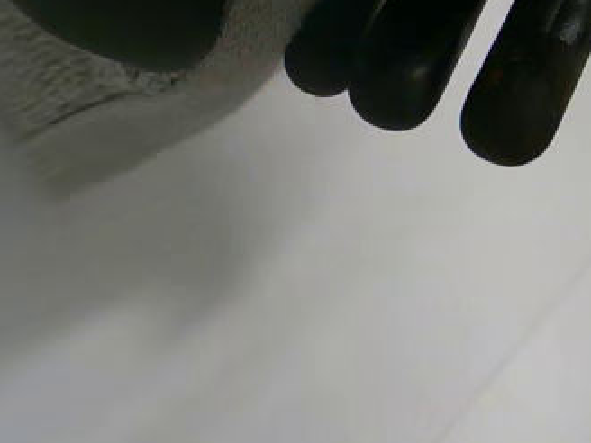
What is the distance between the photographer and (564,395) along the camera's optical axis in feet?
1.24

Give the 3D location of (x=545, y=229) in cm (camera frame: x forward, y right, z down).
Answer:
(39.6, 13.8, 0.4)

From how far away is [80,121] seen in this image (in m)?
0.23

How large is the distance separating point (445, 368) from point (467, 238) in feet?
0.21

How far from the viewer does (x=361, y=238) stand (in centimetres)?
30.9

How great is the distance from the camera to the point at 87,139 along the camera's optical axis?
9.31 inches

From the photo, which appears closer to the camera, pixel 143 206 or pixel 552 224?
pixel 143 206

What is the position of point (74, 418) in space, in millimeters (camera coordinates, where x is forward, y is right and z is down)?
(220, -67, 59)

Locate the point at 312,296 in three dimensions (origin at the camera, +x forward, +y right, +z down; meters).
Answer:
(0.287, 0.007, 0.029)

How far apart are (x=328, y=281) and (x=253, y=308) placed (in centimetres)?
3.9

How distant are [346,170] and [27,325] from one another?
15.1 cm

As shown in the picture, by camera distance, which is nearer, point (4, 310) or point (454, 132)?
point (4, 310)

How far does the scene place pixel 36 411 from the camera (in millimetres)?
214

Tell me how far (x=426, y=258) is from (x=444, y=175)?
0.153 feet

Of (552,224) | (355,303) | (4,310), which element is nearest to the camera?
(4,310)

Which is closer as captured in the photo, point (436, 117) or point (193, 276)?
point (193, 276)

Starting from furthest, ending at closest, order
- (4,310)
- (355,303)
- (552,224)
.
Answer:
1. (552,224)
2. (355,303)
3. (4,310)

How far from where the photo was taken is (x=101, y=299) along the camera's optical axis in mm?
233

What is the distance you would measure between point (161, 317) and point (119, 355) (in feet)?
0.06

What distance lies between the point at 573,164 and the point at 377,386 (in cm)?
21.7

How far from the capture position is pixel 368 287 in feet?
1.01

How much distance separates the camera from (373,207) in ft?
1.04

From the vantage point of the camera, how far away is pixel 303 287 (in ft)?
0.94
